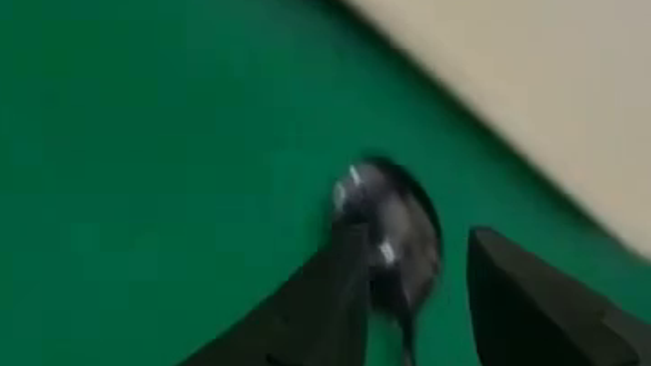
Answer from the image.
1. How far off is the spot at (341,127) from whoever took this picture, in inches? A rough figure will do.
7 in from the camera.
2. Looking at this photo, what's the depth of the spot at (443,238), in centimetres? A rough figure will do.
Its depth is about 22 cm.
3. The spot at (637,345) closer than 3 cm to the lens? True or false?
false
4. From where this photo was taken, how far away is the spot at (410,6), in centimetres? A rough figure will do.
Roughly 17 cm.
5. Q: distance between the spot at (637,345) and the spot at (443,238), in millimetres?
Close to 155 mm.
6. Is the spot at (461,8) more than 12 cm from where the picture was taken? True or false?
true
